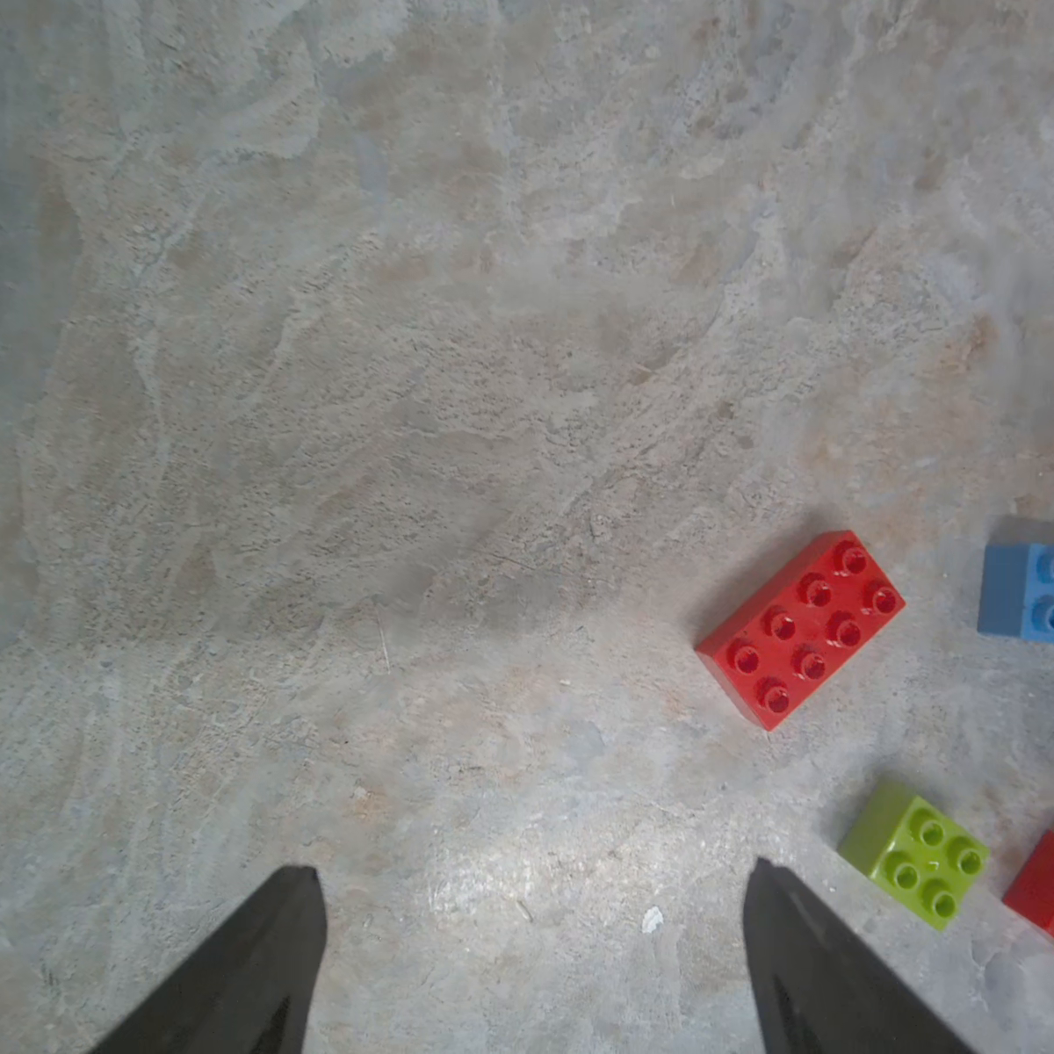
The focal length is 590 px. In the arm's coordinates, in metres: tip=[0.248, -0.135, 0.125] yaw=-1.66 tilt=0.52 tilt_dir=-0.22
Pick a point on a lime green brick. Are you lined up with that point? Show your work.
Lime green brick: at (908, 847)
Where the gripper would land: (515, 724)
Offset right in the picture ≈ 0.132 m
Offset up in the picture ≈ -0.037 m
Picture right, in the arm's axes = (cos(yaw), sin(yaw)) = (cos(-1.66), sin(-1.66)) = (-0.089, -0.996)
Picture up, in the arm's axes = (-sin(yaw), cos(yaw)) = (0.996, -0.089)
Move = offset right × picture right + offset up × picture up = 0.132 × (-0.089, -0.996) + (-0.037) × (0.996, -0.089) = (-0.049, -0.128) m
Target = tip + move = (0.248, -0.135) + (-0.049, -0.128) = (0.199, -0.263) m
Length of the move = √((-0.049)² + (-0.128)²) = 0.137 m
Lined up (within 0.02 m)? 0.137 ≥ 0.02, so no
